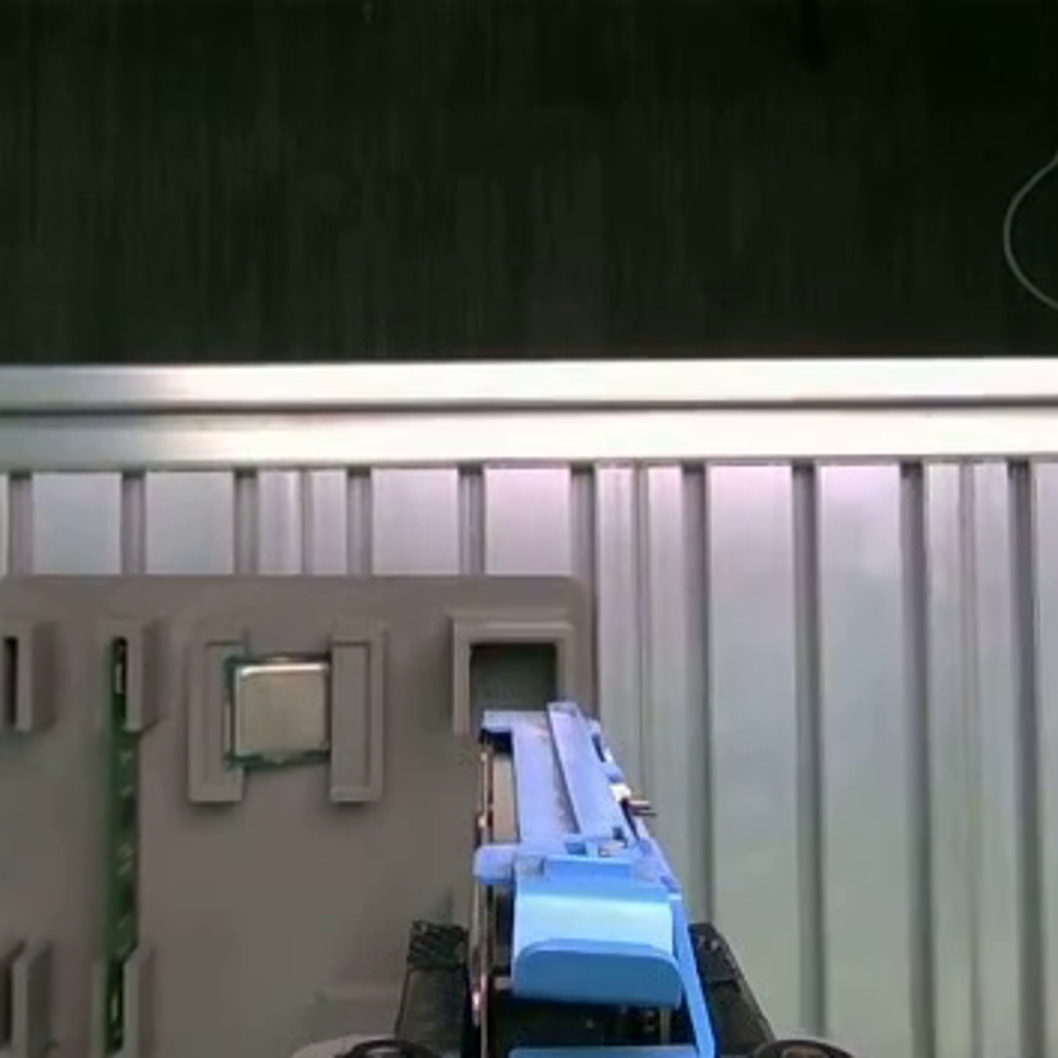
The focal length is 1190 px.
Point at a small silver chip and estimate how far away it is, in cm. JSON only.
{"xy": [282, 694], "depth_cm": 39.7}
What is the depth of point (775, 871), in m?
0.42
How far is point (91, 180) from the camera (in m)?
1.23
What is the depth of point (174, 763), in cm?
40.1
